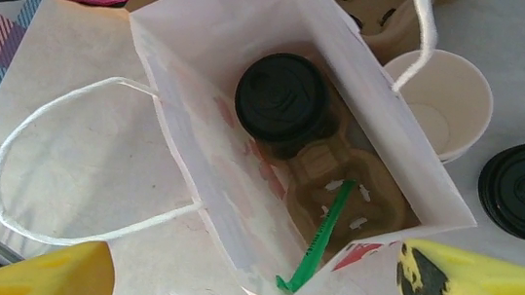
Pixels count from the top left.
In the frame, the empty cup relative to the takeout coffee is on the right.
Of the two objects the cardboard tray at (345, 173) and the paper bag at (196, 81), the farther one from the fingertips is the cardboard tray.
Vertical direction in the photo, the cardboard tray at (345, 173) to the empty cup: up.
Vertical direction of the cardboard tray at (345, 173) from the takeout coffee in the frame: down
